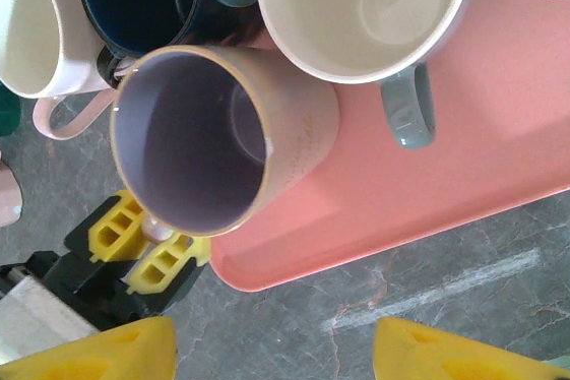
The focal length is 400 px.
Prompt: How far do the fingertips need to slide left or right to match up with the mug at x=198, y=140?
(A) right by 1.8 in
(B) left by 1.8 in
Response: B

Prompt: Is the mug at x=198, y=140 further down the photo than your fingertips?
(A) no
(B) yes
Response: A

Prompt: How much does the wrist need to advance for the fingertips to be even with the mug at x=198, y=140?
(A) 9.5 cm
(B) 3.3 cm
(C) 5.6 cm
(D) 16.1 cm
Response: D

